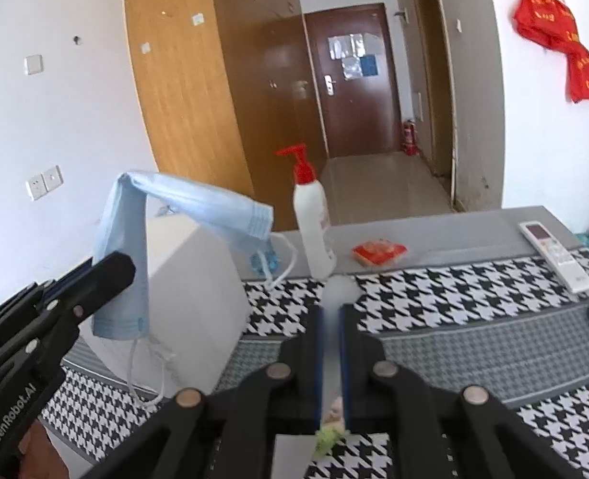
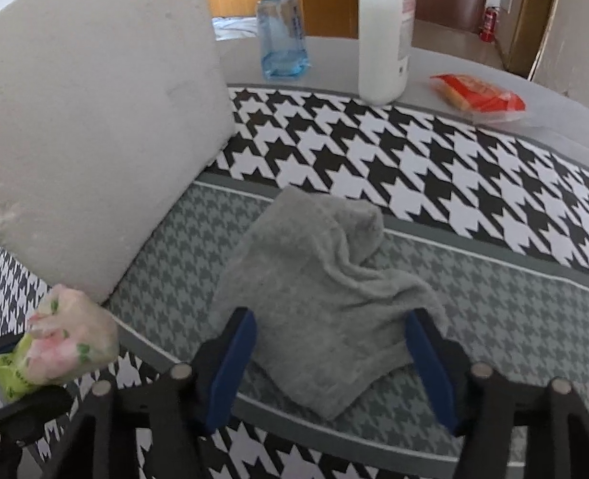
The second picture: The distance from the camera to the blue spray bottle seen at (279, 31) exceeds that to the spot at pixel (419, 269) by three inches.
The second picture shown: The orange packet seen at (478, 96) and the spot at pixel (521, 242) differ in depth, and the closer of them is the spot at pixel (521, 242).
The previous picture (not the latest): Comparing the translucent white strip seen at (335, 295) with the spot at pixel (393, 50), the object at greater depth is the spot at pixel (393, 50).
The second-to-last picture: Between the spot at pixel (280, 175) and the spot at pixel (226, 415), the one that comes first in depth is the spot at pixel (226, 415).
